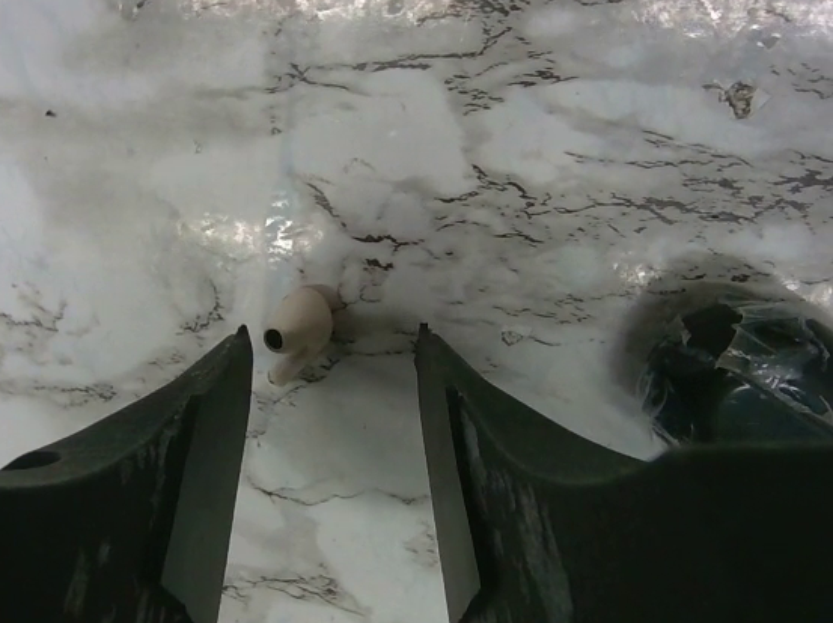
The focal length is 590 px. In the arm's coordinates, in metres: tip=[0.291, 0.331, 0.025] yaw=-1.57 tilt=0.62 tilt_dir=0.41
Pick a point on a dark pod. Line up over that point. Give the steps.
Dark pod: pixel (740, 370)
Spot straight below the gripper: (344, 336)
Error right in the image ~ 0.086 m
Error up in the image ~ 0.012 m, ignoring height (the point only appears below the landing spot because of the viewpoint)
Image right, in the arm's axes = (cos(yaw), sin(yaw)) = (cos(-1.57), sin(-1.57)) = (0.001, -1.000)
Image up, in the arm's axes = (-sin(yaw), cos(yaw)) = (1.000, 0.001)
Move = error right * image right + error up * image up = 0.086 * (0.001, -1.000) + 0.012 * (1.000, 0.001) = (0.012, -0.086) m
Target = tip + move = (0.291, 0.331) + (0.012, -0.086) = (0.303, 0.245) m
Distance to move = sqrt(0.012**2 + (-0.086)**2) = 0.087 m
Lined up to begin with (within 0.02 m)? 0.087 >= 0.02, so no
